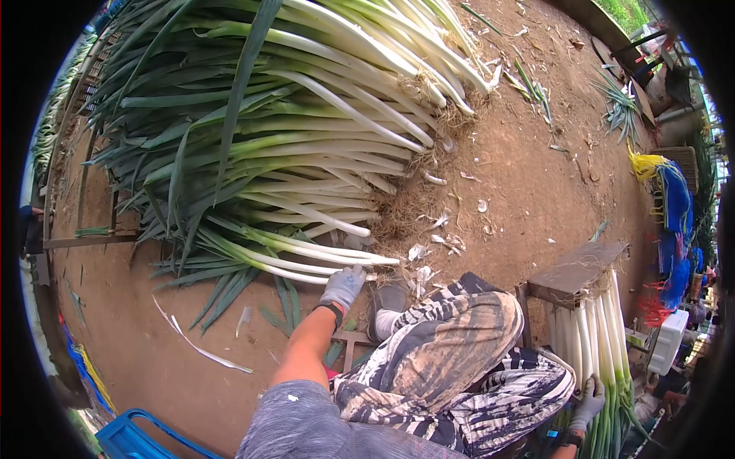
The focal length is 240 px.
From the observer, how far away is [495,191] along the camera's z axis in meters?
0.658

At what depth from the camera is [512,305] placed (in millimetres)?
312

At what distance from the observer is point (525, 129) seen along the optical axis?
661 mm

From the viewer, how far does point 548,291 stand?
1.316 feet

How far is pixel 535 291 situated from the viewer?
451 mm

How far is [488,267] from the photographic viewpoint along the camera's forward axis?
0.664 metres

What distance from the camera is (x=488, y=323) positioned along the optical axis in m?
0.301

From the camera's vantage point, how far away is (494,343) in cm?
28.8

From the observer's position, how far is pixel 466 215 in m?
0.659
